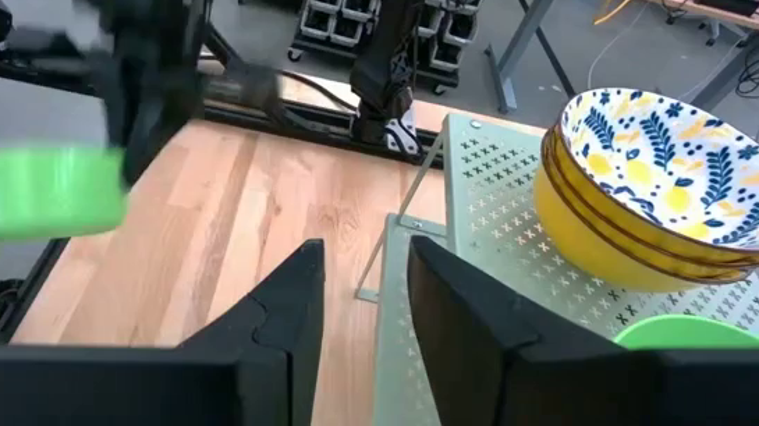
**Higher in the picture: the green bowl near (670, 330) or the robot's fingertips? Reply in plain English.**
The robot's fingertips are higher in the picture.

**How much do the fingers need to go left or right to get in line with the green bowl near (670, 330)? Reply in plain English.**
The lateral move that lines the hand up with the green bowl near (670, 330) is 14.5 centimetres right.

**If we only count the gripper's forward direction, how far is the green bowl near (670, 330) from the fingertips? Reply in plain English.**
Measured along the approach axis, the fingertips are short of the green bowl near (670, 330) by 6.4 centimetres.

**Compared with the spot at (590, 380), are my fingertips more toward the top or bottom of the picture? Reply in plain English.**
The fingertips are closer to the top edge than the spot at (590, 380).

